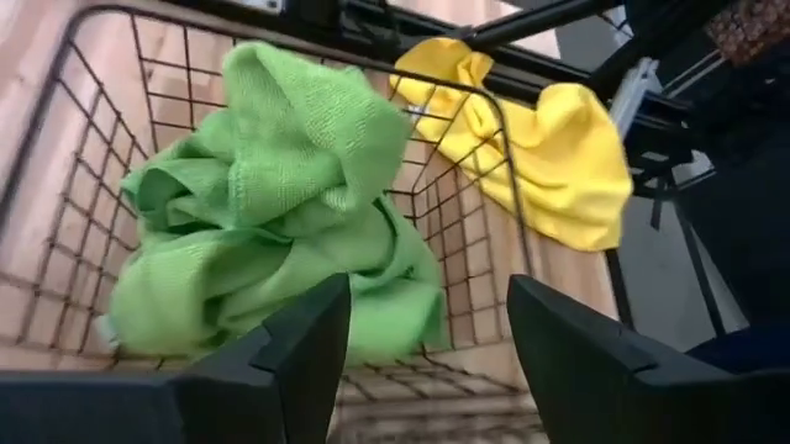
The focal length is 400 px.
1. Looking at this frame, how far are the fingertips from the yellow towel @ (565, 147)? Roughly is fine. Spell it out.
Sixteen inches.
2. Forward gap along the approach axis between gripper tips and the green towel @ (267, 213)? Roughly is fine. Spell it out.
Four inches.
